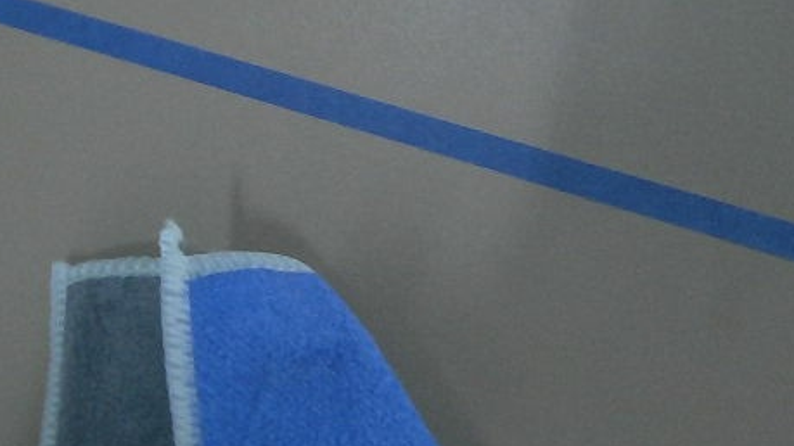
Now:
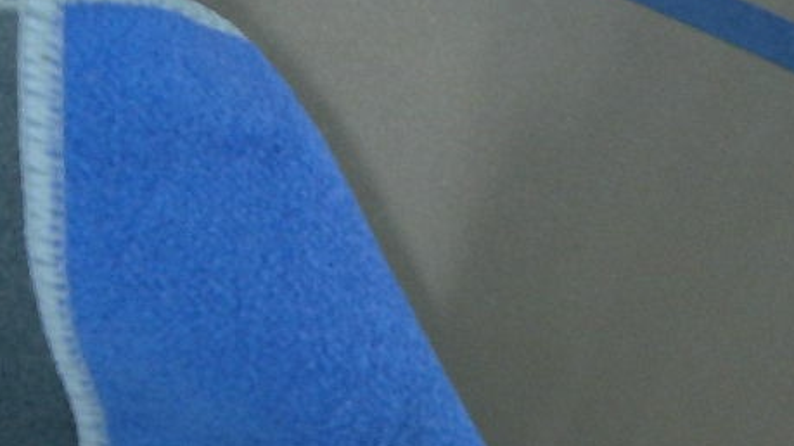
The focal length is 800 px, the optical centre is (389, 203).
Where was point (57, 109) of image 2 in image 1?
[190, 354]
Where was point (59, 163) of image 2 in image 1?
[193, 390]
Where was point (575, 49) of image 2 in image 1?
[555, 243]
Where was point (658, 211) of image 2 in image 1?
[634, 362]
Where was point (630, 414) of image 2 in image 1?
out of view
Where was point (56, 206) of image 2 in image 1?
[193, 420]
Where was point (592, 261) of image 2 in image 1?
[587, 406]
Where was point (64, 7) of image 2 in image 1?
[189, 283]
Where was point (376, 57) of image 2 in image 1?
[406, 267]
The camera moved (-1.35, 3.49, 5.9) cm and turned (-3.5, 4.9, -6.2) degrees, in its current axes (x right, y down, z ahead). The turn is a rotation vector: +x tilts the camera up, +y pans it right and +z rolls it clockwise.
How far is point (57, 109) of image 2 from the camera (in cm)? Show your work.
Same point in image 1: (190, 354)
Lens distortion: small
With the camera's turn undone = (190, 354) rotated by (3.5, -4.9, 6.2) degrees = (105, 281)
Parallax in y = 281 - 109 = 172 px
Pixels from centre = 281 - 203 = 78 px
Depth = (focal length · move down - pixels from centre · move ahead) / parallax = (800 · 3.49 - 78 · 5.9) / 172 = (2792 - 460.2) / 172 = 2331.8 / 172 = 13.6 cm
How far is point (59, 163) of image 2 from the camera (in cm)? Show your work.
Same point in image 1: (193, 390)
Lens distortion: small
With the camera's turn undone = (193, 390) rotated by (3.5, -4.9, 6.2) degrees = (105, 317)
Parallax in y = 317 - 163 = 154 px
Pixels from centre = 317 - 203 = 114 px
Depth = (focal length · move down - pixels from centre · move ahead) / parallax = (800 · 3.49 - 114 · 5.9) / 154 = (2792 - 672.6) / 154 = 2119.4 / 154 = 13.8 cm
